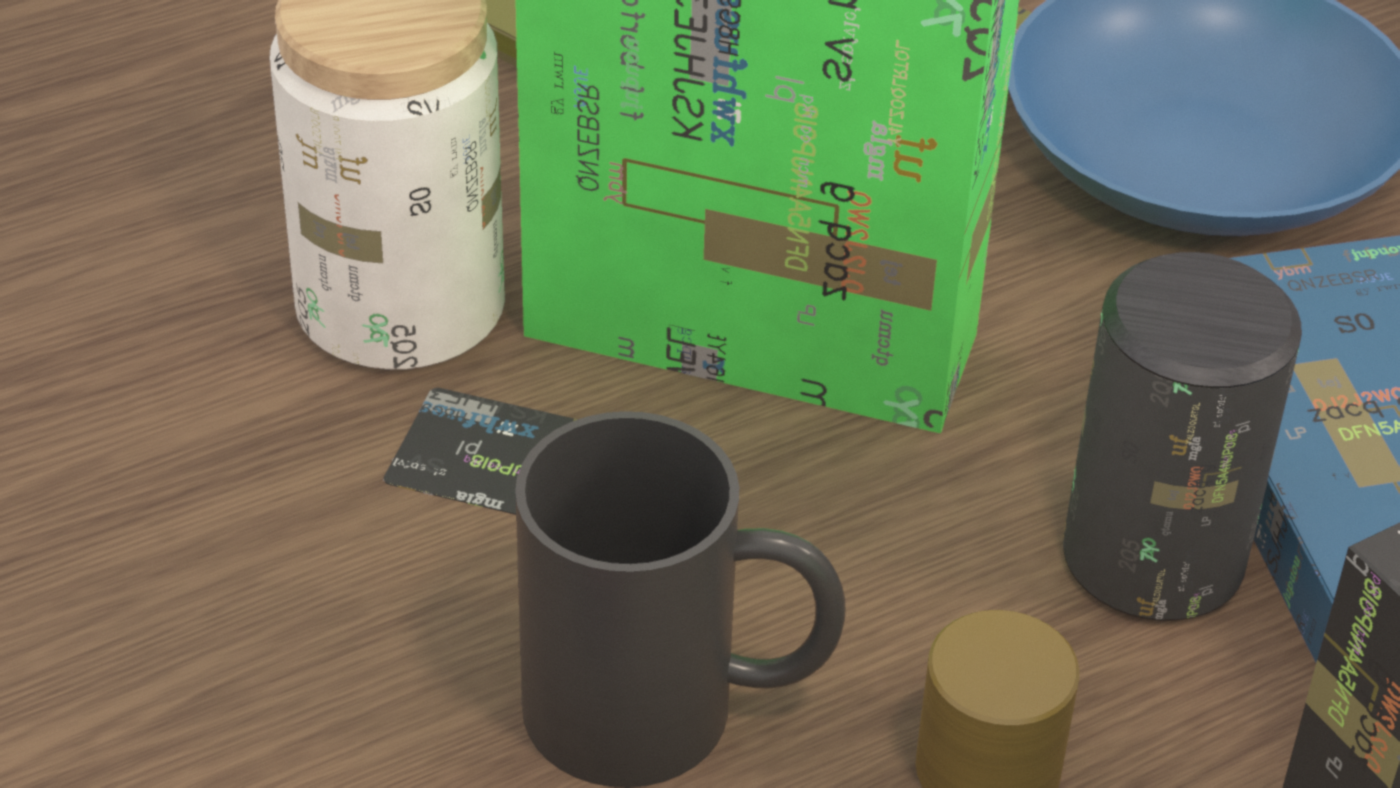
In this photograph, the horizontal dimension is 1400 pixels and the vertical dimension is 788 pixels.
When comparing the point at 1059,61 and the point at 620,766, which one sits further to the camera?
the point at 1059,61

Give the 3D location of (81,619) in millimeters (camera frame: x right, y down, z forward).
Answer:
(-217, 79, 961)

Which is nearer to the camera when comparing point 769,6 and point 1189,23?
point 769,6

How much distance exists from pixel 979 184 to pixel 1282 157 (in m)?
0.23

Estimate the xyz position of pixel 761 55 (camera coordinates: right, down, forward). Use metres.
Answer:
(0.021, -0.117, 0.946)

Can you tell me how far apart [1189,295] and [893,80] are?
0.12 metres

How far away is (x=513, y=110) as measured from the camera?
3.863 feet

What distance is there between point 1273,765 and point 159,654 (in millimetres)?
383

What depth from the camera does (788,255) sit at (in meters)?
1.00

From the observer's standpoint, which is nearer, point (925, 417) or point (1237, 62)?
point (925, 417)

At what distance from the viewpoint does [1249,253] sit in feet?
3.68

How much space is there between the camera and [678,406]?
3.436ft

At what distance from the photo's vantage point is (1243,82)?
1194mm

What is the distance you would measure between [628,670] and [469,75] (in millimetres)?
237

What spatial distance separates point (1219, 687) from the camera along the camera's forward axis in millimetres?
952

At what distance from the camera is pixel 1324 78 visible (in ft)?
3.88

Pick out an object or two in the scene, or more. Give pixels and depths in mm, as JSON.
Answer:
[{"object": "cylinder", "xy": [996, 704], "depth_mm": 874}, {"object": "mug", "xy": [642, 628], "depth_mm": 860}]

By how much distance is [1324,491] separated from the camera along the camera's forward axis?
0.98 m
